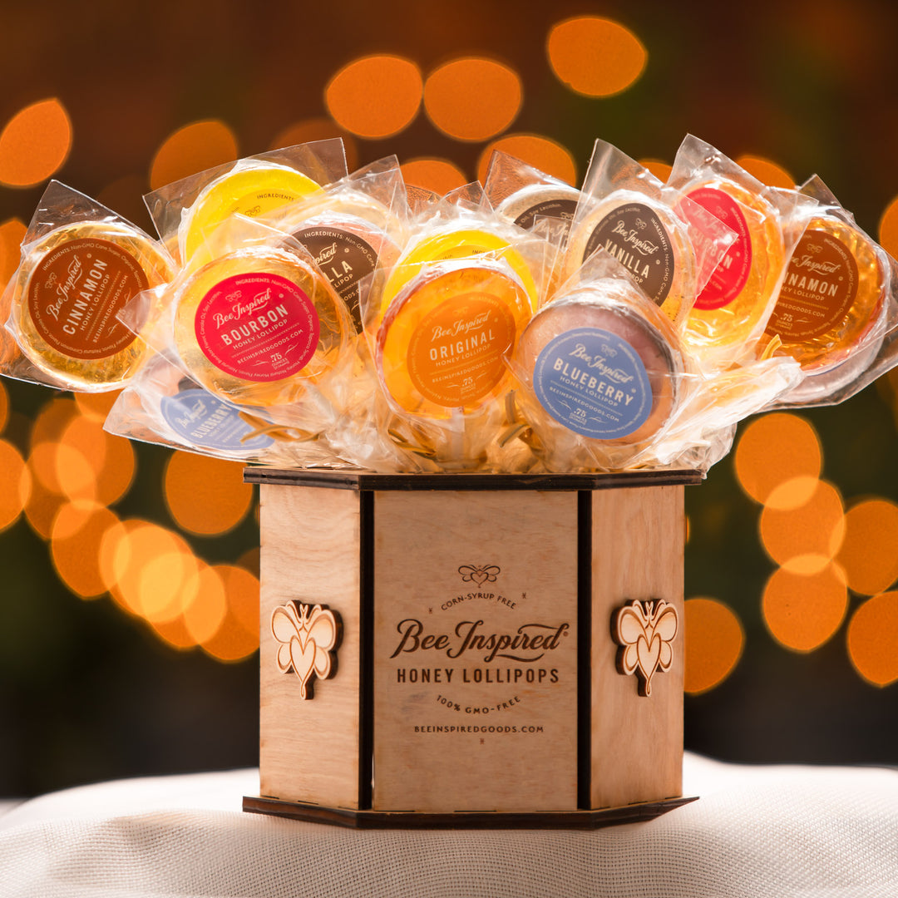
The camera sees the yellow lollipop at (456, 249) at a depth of 52.9 centimetres.
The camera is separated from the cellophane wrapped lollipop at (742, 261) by 53.6 centimetres.
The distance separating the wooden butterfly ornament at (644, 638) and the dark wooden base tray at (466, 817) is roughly 8.8 centimetres.
